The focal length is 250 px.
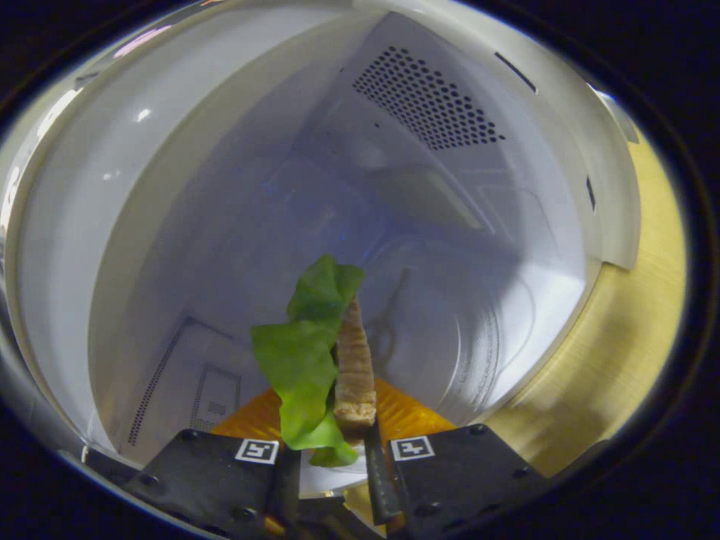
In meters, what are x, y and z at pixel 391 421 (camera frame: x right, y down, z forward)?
(0.016, 0.073, 0.083)

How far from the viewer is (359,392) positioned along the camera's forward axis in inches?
3.54

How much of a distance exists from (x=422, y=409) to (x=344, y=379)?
0.041 metres

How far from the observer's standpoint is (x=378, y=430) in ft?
0.256

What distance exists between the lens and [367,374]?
0.097 metres

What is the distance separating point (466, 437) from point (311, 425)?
2.42 inches

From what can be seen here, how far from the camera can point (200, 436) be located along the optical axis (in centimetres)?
5.2

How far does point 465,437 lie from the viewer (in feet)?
0.202

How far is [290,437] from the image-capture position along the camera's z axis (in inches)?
2.71

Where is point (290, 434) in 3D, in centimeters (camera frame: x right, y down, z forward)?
(-2.4, 7.3, 7.0)

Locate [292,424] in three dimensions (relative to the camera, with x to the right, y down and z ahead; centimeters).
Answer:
(-2.5, 7.0, 7.4)

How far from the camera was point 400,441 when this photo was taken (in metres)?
0.065

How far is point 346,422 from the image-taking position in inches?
3.22

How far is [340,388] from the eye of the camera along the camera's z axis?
90 millimetres
